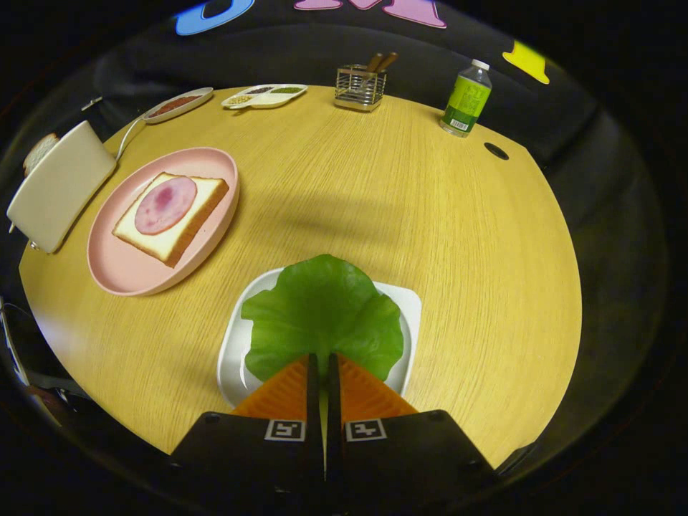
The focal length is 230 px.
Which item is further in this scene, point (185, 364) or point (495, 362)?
point (495, 362)

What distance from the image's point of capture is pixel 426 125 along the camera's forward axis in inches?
13.39

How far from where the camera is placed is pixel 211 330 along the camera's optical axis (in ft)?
0.545

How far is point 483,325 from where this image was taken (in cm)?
18.8

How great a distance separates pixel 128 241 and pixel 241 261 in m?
0.139

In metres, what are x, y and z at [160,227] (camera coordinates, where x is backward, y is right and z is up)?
(-0.170, -0.171, 0.036)

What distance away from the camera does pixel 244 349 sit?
0.524ft

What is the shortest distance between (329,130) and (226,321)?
31.8 centimetres

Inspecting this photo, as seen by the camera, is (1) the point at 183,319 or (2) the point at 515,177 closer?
(1) the point at 183,319

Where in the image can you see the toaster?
(59, 188)

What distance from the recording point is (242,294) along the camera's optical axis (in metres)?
0.171

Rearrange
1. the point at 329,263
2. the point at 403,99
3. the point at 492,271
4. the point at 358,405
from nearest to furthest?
the point at 358,405 → the point at 329,263 → the point at 492,271 → the point at 403,99

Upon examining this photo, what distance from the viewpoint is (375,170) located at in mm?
263

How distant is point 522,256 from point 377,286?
0.202 meters

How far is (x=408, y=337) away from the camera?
0.173m

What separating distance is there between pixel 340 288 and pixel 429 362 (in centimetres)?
10.9

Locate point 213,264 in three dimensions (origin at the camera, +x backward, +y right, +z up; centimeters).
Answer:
(-19.4, -12.1, -0.6)

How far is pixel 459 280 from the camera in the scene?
20.7 centimetres
